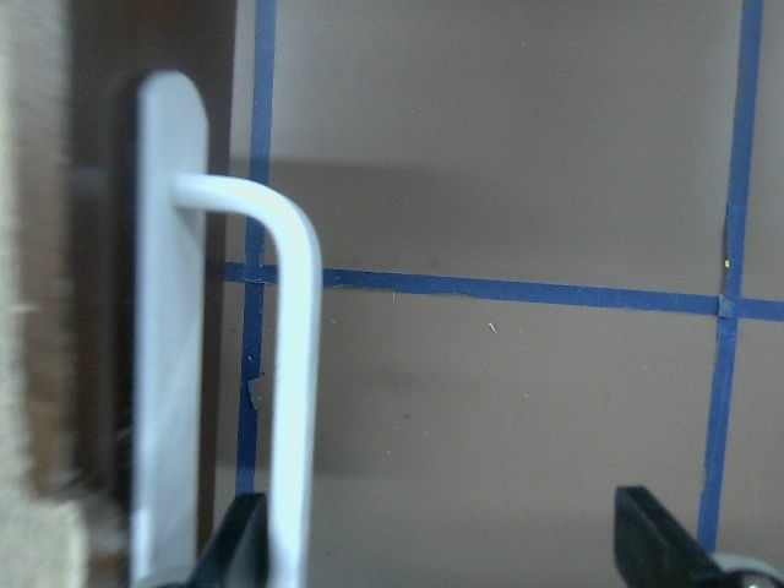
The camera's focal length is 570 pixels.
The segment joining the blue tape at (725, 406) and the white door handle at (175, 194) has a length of 11.1 inches.
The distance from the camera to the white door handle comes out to 5.1 inches.
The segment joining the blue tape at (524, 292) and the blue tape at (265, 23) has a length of 7.5 inches.
